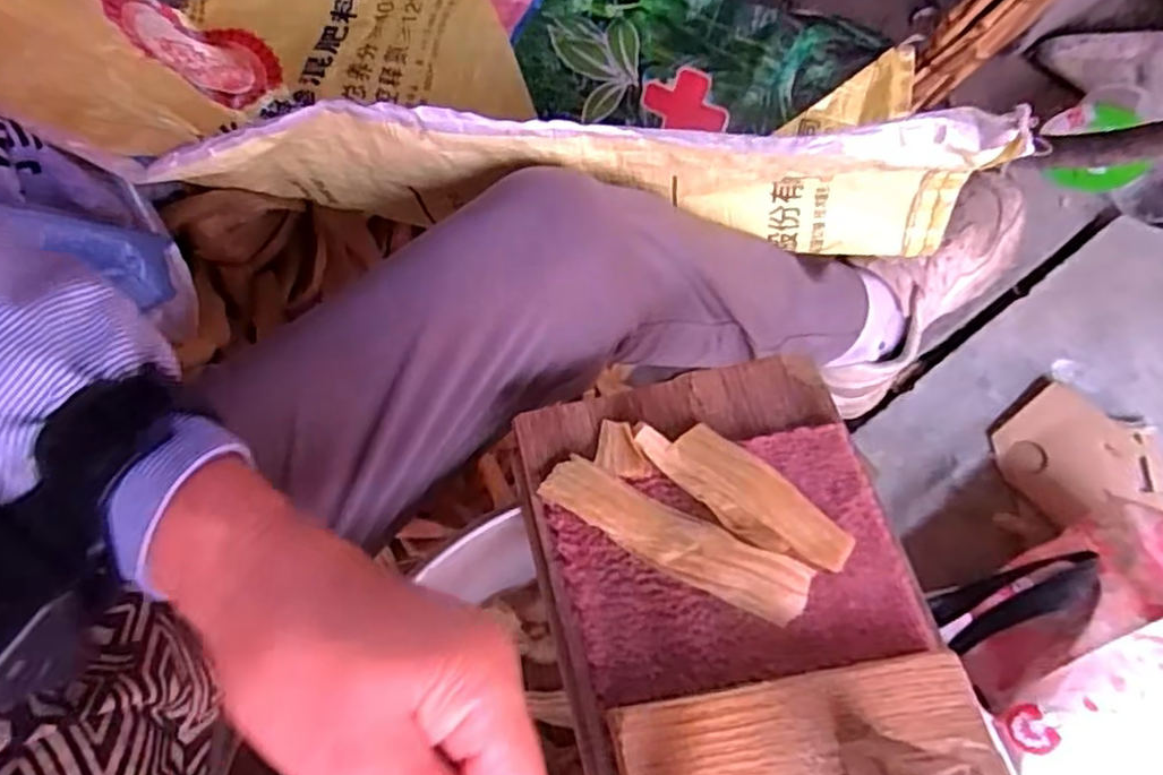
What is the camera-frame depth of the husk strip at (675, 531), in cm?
34.1
